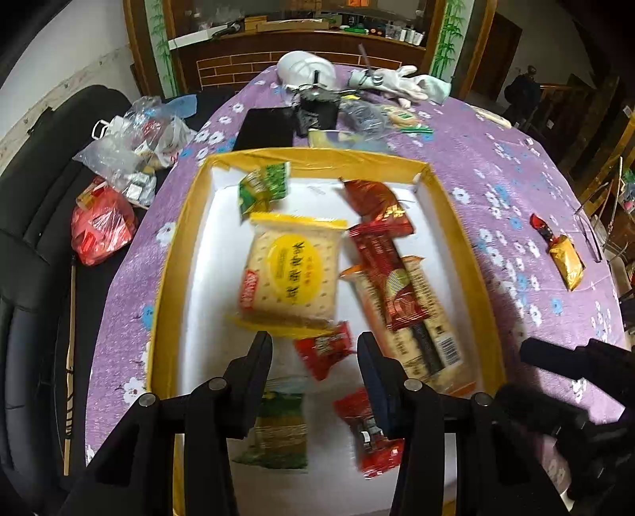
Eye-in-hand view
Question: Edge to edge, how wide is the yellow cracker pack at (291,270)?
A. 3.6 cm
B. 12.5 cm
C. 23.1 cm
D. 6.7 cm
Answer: D

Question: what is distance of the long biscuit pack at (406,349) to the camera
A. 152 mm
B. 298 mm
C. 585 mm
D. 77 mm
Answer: A

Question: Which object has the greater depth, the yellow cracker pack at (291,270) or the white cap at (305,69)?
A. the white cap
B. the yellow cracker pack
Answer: A

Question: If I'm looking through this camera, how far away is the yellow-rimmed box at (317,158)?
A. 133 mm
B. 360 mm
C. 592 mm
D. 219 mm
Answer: D

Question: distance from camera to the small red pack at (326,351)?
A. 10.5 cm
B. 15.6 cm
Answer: B

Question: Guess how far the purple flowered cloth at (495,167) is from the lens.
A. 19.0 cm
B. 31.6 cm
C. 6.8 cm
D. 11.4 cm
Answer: B

